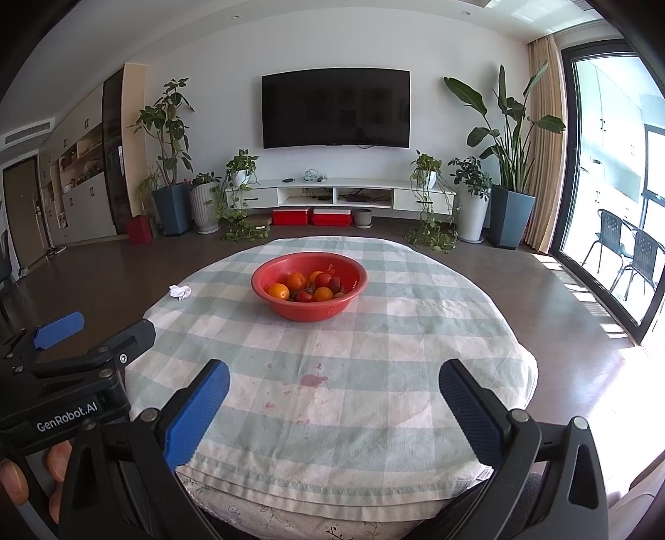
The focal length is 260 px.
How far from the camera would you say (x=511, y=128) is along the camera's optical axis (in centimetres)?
160.3

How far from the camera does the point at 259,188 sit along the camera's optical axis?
2061 mm

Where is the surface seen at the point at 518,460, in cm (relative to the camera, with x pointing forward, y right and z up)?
(4.4, 5.1, -4.7)

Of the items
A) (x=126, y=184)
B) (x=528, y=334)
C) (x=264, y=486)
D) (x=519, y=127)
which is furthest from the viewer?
(x=126, y=184)

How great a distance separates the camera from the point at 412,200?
194.4cm

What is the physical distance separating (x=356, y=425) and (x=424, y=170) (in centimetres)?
204.9

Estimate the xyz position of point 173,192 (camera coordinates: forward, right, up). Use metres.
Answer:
(2.052, -1.593, 0.964)

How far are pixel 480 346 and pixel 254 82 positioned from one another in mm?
2728

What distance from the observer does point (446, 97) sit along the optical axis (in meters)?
1.668

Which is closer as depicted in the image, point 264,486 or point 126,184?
point 264,486

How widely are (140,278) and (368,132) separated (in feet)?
7.538

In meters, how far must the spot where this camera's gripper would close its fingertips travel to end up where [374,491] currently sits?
0.166

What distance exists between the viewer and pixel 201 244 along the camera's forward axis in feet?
6.825

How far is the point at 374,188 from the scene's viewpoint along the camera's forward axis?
1983 millimetres

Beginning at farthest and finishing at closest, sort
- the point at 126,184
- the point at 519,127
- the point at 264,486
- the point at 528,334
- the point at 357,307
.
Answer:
the point at 126,184 > the point at 519,127 > the point at 528,334 > the point at 357,307 > the point at 264,486

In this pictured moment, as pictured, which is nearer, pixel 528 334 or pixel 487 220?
pixel 528 334

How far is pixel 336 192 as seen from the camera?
2.094 metres

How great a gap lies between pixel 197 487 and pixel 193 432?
202 millimetres

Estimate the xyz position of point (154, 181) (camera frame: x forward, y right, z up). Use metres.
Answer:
(2.143, -1.999, 1.198)

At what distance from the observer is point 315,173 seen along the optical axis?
2235 mm

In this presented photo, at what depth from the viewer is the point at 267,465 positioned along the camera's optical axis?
0.206 meters

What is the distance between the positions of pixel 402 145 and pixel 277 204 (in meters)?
1.255

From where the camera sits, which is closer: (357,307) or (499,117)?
(357,307)

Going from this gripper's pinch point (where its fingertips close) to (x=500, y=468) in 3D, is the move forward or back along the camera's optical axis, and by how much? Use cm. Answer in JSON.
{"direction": "back", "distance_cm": 8.6}

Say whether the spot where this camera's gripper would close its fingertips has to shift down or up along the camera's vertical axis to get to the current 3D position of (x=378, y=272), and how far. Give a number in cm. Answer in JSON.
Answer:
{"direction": "up", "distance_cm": 7.3}

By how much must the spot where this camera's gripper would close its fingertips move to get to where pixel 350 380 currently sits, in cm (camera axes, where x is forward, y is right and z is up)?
(18.3, 2.0, -8.1)

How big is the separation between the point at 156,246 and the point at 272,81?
1.989m
